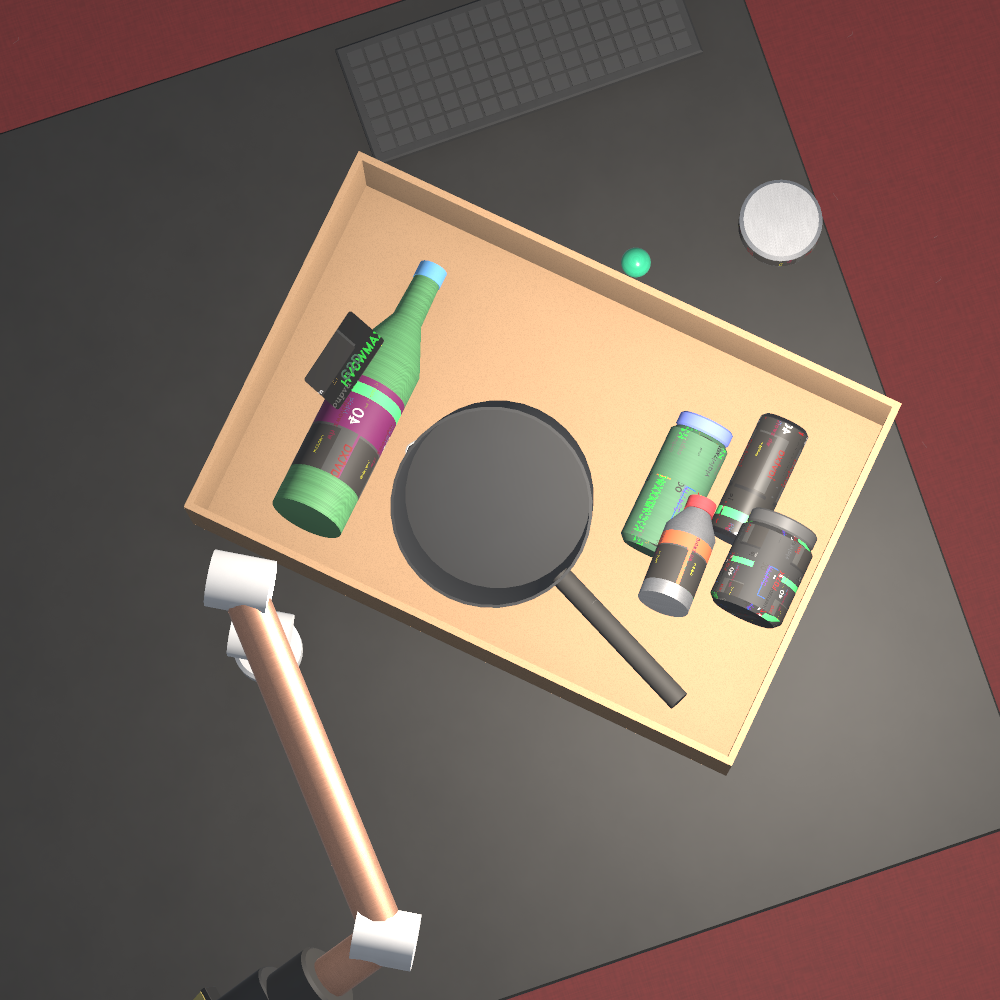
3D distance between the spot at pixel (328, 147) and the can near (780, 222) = 0.47 m.
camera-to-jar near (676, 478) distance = 4.29 m.
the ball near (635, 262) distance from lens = 4.35 m.
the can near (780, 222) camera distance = 4.36 m.
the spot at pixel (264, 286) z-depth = 4.38 m.
